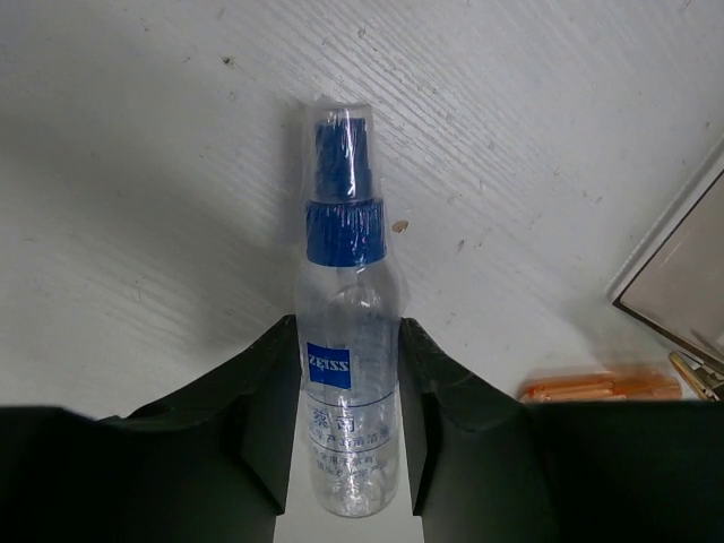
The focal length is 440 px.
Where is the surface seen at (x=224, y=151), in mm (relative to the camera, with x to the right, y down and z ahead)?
(-40, -36, 126)

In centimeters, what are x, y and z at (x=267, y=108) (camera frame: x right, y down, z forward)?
(-2.8, -4.8, 12.5)

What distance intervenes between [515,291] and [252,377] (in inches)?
4.47

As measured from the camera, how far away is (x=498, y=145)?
0.482 feet

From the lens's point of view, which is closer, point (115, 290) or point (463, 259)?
point (115, 290)

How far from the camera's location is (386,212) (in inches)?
5.72

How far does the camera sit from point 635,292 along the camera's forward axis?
0.187m

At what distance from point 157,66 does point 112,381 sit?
97mm

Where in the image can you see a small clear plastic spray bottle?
[345, 341]

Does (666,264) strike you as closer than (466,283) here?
No

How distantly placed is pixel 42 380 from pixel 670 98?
23.2 cm

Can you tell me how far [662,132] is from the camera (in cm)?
16.2

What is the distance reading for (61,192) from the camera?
0.119 meters

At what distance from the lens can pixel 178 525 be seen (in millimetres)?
58

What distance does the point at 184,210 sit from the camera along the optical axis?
0.423 ft

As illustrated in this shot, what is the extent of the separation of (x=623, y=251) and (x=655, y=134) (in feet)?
0.149

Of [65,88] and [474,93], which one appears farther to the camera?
[474,93]

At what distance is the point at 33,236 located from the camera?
0.397 feet
